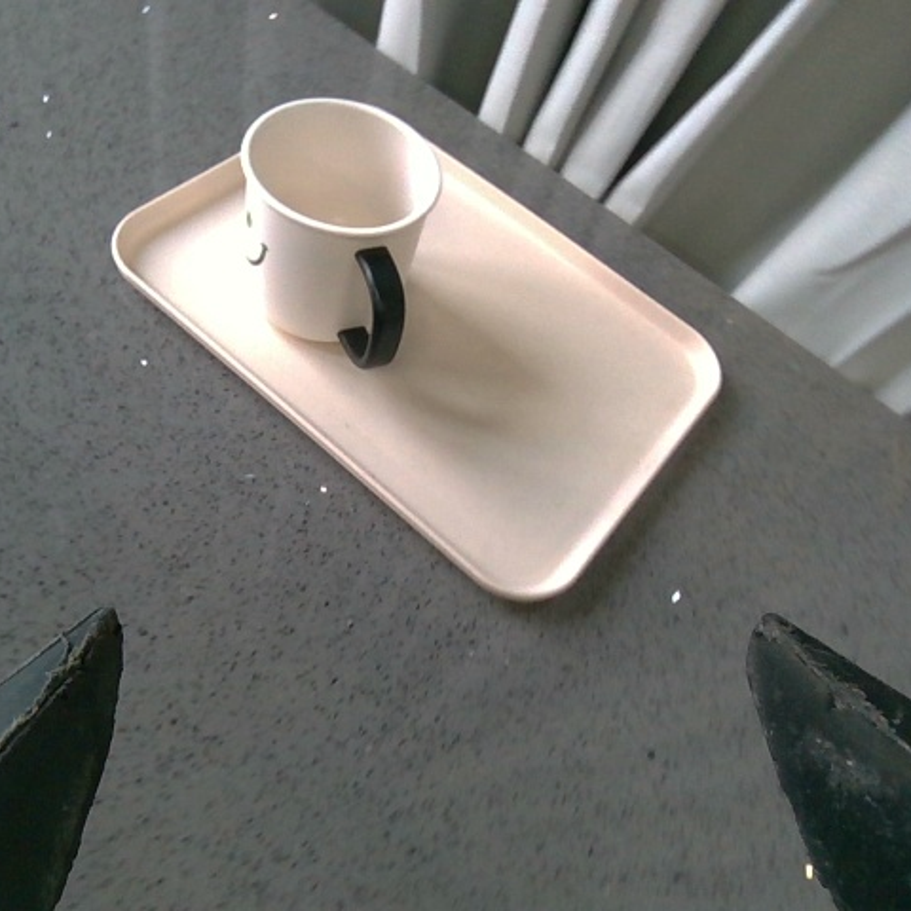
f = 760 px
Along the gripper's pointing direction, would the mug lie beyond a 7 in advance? Yep.
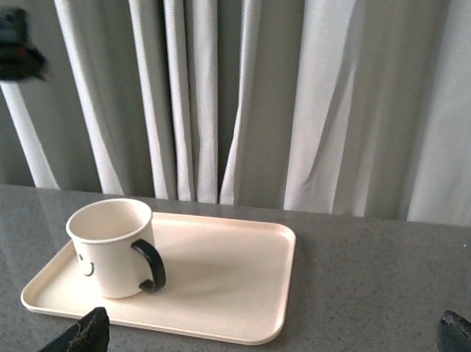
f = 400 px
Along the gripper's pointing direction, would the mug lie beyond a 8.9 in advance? Yep.
